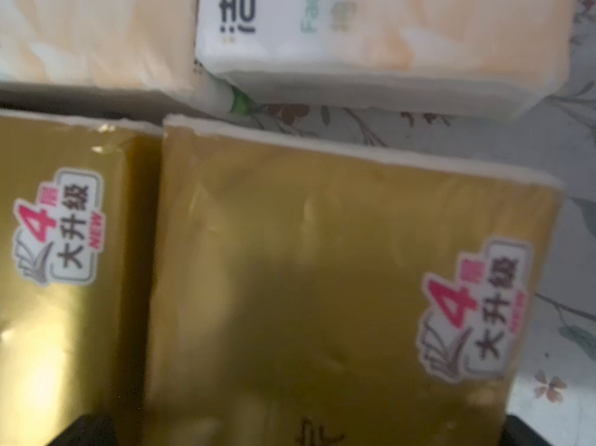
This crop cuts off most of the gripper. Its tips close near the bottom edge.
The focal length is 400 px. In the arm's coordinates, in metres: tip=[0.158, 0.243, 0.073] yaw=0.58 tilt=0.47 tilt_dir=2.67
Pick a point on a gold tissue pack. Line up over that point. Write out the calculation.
Gold tissue pack: pixel (272, 429)
Going straight down, the gripper lands at: (299, 441)
Error right in the image ~ -0.003 m
Error up in the image ~ 0.010 m
Image right, in the arm's axes = (cos(yaw), sin(yaw)) = (cos(0.58), sin(0.58)) = (0.836, 0.548)
Image up, in the arm's axes = (-sin(yaw), cos(yaw)) = (-0.548, 0.836)
Move = error right * image right + error up * image up = -0.003 * (0.836, 0.548) + 0.010 * (-0.548, 0.836) = (-0.008, 0.007) m
Goal = tip + move = (0.158, 0.243) + (-0.008, 0.007) = (0.150, 0.250) m
Distance to move = sqrt((-0.008)**2 + 0.007**2) = 0.011 m
Lined up before the move (within 0.02 m)? 0.011 < 0.02, so yes
